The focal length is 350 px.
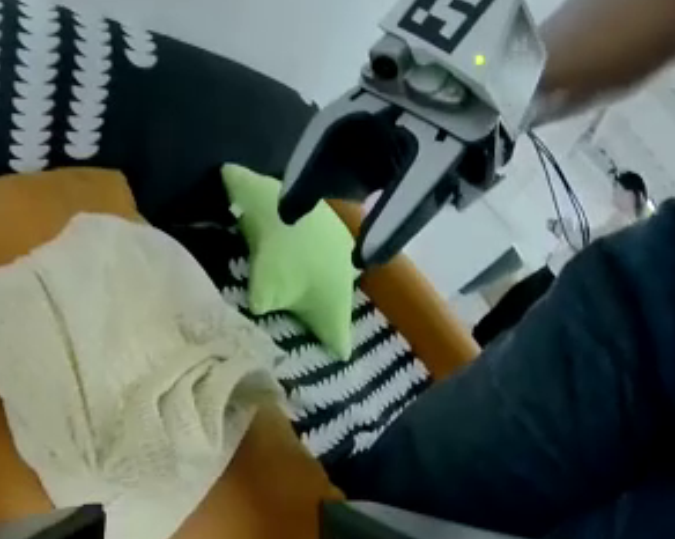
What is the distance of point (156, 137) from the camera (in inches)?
17.58

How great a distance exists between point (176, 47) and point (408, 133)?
39.0 centimetres

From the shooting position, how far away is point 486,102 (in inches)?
8.36

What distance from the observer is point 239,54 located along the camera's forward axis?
551mm

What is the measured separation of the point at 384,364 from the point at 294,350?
0.238 meters

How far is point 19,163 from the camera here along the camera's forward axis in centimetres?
29.2

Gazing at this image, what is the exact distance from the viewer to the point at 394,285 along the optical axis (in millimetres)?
823

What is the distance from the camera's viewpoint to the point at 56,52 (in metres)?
0.279

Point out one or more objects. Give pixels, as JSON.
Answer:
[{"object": "shorts", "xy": [109, 362]}]

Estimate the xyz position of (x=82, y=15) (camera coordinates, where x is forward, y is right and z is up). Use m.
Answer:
(0.301, -0.264, 0.320)

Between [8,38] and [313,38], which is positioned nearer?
[8,38]

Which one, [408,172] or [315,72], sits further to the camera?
[315,72]

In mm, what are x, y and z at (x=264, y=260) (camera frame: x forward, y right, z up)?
(547, -112, 16)

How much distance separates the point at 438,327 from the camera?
805mm

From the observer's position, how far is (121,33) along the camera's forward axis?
0.347 m

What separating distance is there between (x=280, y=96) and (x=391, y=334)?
54.2 centimetres

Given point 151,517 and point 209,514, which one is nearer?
point 151,517

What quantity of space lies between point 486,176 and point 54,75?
0.429 meters
